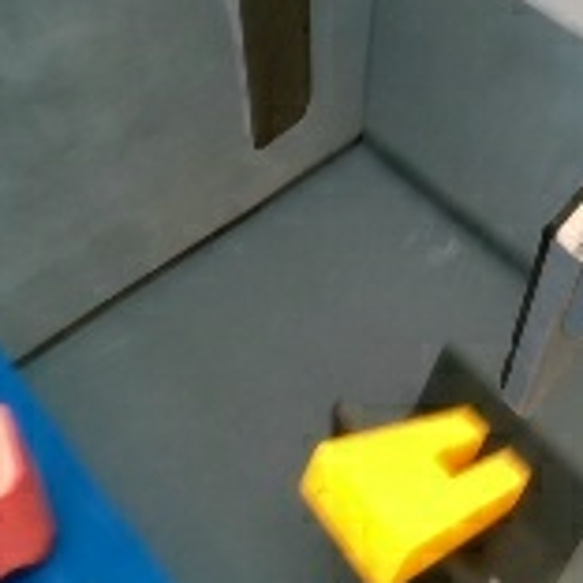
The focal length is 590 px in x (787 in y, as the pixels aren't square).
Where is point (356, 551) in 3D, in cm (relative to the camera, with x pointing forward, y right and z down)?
(23.6, 2.7, 8.1)

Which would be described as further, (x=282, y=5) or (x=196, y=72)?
(x=196, y=72)

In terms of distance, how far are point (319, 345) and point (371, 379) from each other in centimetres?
4.4

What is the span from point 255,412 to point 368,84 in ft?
0.95

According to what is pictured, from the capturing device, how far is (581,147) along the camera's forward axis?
0.44 m

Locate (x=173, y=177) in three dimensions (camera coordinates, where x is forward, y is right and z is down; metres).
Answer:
(0.482, -0.092, -0.067)

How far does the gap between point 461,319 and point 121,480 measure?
0.26 meters

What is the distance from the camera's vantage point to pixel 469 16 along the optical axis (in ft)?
1.69

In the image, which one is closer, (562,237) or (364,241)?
(562,237)

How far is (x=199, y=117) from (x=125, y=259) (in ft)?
0.35

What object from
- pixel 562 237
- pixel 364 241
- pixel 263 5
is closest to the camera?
pixel 562 237

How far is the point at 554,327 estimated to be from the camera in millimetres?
108

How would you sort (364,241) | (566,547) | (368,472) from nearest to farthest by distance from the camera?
(368,472) < (566,547) < (364,241)

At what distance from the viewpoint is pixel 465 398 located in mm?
366

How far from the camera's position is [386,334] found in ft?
1.43

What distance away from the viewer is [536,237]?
456mm

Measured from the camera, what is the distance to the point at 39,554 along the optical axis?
0.29 metres

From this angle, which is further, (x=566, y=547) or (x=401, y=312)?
(x=401, y=312)

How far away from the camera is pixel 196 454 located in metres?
0.39

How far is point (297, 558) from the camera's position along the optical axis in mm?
341

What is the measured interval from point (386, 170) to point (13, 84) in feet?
1.00

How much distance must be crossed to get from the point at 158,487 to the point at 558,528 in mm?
245

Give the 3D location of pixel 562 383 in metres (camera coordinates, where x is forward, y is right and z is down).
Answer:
(0.401, 0.195, 0.049)
